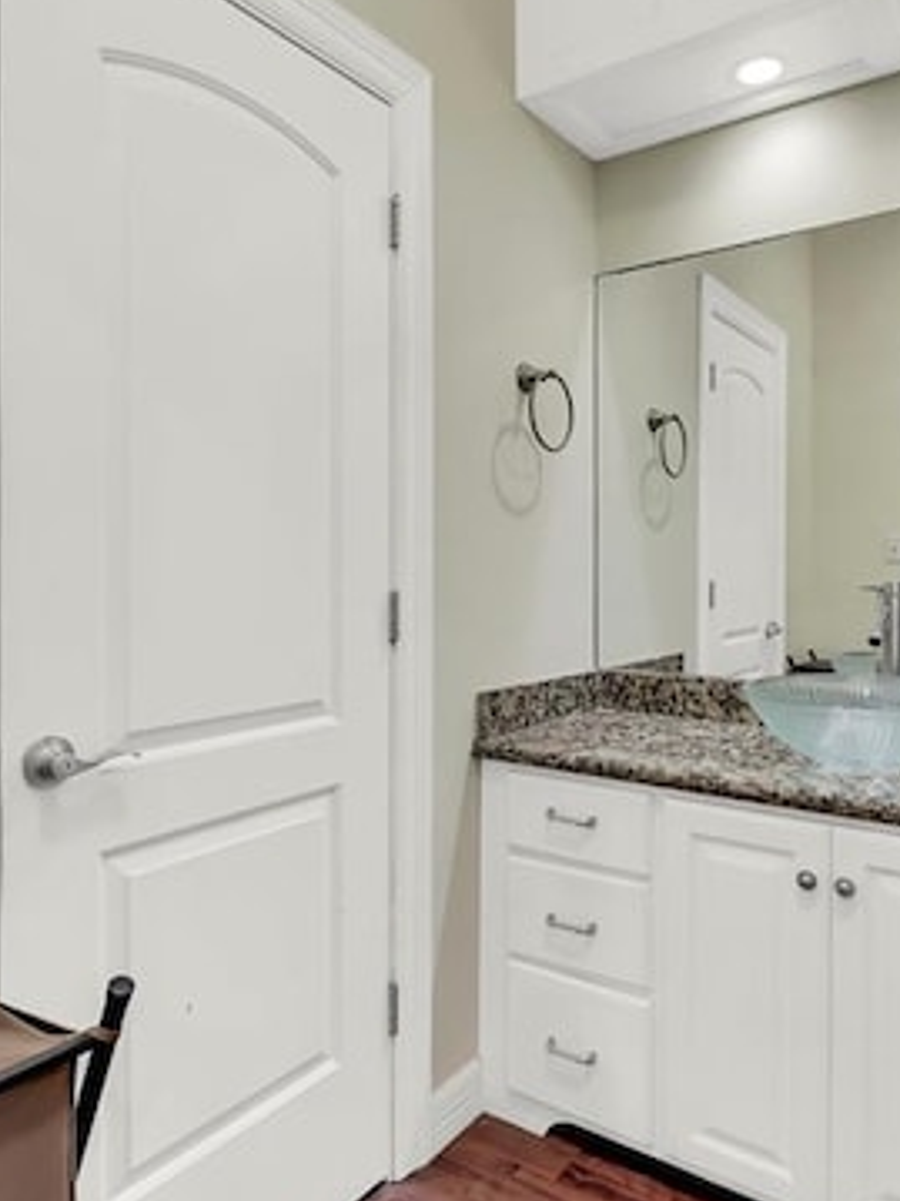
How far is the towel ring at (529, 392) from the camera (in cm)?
221.1
